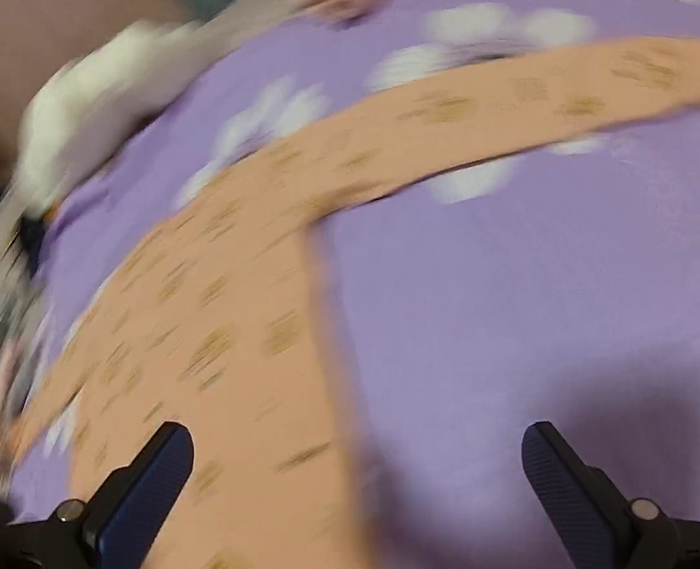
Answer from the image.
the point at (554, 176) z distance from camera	18.0 centimeters.
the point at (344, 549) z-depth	14.6 centimeters.
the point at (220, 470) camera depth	19.5 centimeters.
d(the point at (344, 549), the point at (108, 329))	29.6 centimeters.
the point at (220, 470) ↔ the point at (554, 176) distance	24.0 centimeters.
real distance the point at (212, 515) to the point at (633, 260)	25.1 centimeters.
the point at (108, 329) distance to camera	32.3 centimeters.
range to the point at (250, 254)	25.8 centimeters.
